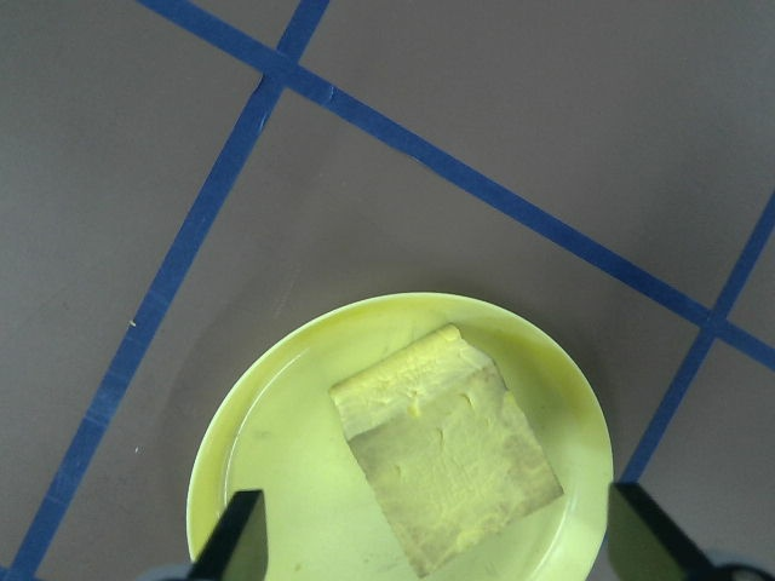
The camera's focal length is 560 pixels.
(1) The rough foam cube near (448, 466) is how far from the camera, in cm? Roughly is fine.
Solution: 19 cm
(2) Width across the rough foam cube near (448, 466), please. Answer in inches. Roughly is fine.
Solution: 2 in
